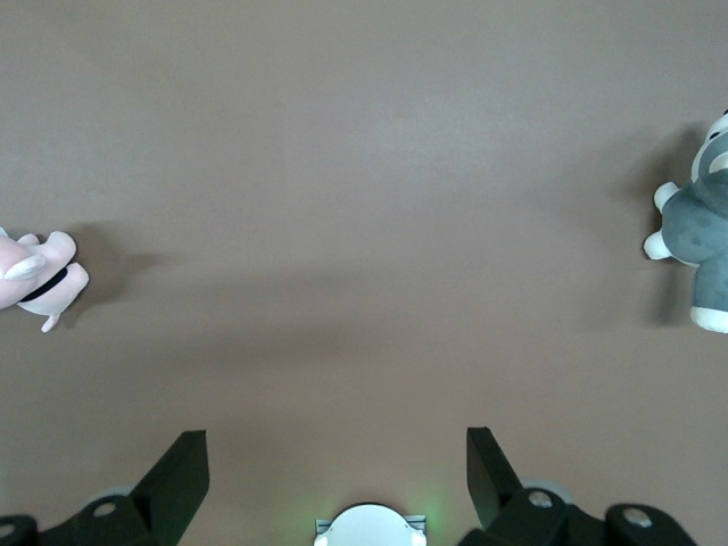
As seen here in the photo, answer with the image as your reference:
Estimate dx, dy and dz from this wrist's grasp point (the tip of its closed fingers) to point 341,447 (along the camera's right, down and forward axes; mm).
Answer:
(-30, 223, 554)

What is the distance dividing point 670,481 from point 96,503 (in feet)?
2.934

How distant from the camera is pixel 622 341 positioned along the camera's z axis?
26.94 inches

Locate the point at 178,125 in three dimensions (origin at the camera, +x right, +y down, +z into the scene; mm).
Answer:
(-270, -214, 626)

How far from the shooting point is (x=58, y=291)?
61.8cm

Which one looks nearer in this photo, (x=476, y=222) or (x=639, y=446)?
(x=476, y=222)

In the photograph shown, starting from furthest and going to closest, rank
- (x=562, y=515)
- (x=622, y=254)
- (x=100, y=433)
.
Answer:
(x=100, y=433), (x=622, y=254), (x=562, y=515)

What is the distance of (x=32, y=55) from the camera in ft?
2.000

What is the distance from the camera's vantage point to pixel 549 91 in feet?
2.025

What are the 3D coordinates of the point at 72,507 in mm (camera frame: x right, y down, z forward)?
(-499, 396, 740)

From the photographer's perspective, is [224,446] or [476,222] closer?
[476,222]

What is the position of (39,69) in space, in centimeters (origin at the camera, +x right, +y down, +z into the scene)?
(-46.0, -28.8, 61.3)

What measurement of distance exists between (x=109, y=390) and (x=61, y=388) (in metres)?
0.077

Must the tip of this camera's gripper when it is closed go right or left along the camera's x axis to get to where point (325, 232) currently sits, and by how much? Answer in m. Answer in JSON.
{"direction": "left", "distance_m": 0.050}

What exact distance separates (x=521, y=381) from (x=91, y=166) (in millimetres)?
728

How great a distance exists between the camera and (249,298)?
67.3 centimetres

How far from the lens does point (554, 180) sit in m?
0.640

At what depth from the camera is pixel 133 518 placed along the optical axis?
10.0 centimetres

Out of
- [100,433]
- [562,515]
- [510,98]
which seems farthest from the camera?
[100,433]

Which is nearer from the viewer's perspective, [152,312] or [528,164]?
[528,164]

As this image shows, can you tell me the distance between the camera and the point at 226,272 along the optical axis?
0.665 metres

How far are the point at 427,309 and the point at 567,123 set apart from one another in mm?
336

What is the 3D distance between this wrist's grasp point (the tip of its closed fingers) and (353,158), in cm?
52.3

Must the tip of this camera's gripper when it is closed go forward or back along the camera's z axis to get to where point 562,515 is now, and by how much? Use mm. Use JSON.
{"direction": "back", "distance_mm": 66}

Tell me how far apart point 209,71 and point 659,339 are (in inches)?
30.87

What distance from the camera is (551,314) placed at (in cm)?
67.6

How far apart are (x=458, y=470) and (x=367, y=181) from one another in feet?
1.610
